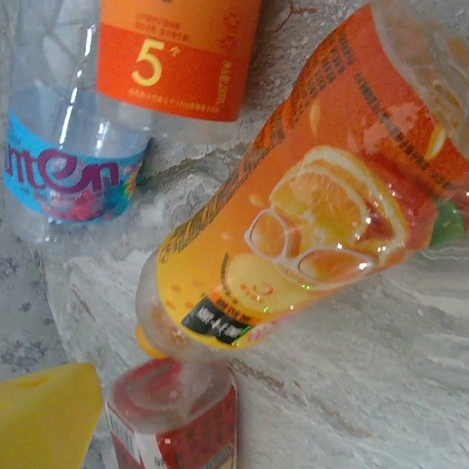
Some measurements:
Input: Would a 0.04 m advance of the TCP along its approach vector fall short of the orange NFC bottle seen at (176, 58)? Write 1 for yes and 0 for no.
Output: 1
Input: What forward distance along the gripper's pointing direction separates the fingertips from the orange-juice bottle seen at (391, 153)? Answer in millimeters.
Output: 7 mm
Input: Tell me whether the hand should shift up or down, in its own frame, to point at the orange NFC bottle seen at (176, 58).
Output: Up
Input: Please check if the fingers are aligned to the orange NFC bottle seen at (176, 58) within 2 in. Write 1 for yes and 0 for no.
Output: 0
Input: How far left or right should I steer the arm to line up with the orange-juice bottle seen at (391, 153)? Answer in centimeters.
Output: Right by 2.0 cm
